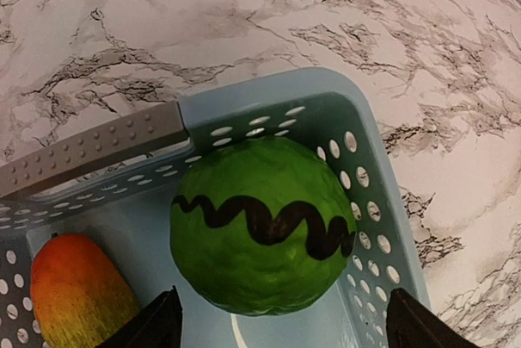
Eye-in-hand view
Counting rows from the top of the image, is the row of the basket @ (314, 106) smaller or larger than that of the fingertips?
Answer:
smaller
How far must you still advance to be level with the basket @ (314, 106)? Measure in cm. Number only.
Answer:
5
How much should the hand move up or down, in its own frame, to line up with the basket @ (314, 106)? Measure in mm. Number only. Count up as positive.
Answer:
+59
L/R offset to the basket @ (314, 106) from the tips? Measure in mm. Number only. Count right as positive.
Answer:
+12
